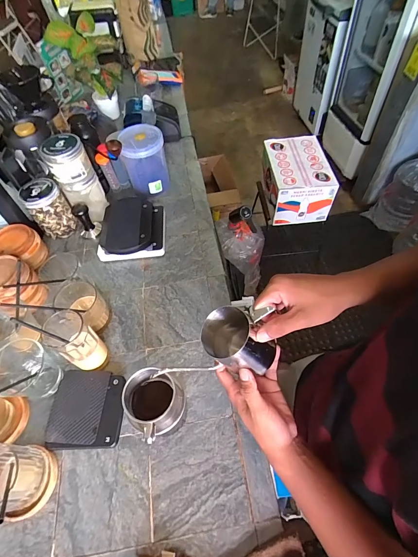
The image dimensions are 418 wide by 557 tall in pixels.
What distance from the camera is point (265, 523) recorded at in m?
0.438

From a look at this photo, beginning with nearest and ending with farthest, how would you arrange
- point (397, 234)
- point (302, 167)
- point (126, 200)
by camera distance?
point (126, 200)
point (302, 167)
point (397, 234)

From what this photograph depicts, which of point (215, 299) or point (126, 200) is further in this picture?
point (126, 200)

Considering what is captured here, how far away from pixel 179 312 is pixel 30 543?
43.1 cm

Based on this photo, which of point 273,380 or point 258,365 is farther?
point 273,380

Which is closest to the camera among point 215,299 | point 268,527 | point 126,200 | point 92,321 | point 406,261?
point 406,261

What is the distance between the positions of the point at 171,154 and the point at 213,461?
0.865 m

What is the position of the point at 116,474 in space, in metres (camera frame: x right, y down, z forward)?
(-0.152, 0.322, 0.484)

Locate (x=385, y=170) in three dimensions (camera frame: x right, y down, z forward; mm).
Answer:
(1196, -731, 2001)

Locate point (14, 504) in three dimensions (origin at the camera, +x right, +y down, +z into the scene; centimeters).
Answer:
(-28.2, 32.7, 42.6)

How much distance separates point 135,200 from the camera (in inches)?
30.24

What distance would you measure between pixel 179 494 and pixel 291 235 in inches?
68.11

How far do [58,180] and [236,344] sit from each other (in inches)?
23.15

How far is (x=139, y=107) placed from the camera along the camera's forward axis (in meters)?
0.965

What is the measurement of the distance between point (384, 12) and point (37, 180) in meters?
2.329

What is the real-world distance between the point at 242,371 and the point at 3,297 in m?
0.505

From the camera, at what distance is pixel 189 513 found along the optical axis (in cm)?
45.1

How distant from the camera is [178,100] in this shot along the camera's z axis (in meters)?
1.192

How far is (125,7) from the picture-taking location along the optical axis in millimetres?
1206

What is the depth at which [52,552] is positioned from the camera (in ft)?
1.433

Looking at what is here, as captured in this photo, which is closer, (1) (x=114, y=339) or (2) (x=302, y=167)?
(1) (x=114, y=339)

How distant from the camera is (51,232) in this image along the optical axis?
2.521ft

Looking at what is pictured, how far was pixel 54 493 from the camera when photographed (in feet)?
1.566
